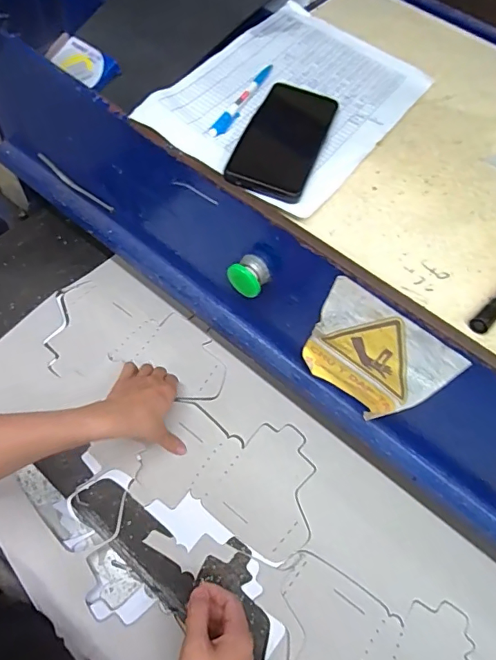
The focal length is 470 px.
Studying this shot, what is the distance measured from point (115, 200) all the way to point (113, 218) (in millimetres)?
28

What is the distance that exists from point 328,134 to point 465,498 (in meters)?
0.411

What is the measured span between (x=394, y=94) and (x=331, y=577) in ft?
1.896

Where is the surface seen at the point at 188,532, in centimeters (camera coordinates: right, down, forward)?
(-7.6, 25.8, 58.1)

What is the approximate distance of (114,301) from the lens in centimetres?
73.9

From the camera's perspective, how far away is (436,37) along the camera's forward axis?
2.089 ft

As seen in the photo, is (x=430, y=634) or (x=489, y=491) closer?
(x=489, y=491)

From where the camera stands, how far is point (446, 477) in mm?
508

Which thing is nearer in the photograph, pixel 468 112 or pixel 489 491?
pixel 489 491

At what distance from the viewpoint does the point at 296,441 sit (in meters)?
0.651

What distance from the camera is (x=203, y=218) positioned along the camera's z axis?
0.543m

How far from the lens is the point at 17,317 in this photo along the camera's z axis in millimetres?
719

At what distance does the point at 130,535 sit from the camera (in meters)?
0.575

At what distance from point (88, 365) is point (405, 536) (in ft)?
1.615

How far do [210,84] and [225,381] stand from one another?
38.4cm

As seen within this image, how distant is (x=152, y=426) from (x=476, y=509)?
0.372 m

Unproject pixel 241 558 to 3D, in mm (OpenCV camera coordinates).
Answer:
(-9, 288, 575)

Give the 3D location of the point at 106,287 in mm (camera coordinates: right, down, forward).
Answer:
(-232, -67, 751)

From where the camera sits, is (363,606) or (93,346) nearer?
(363,606)

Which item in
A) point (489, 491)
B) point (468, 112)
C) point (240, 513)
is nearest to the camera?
point (489, 491)

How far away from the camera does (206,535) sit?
0.583 m

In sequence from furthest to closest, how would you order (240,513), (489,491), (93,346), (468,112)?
(93,346) > (240,513) > (468,112) > (489,491)

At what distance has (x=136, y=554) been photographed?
567 mm
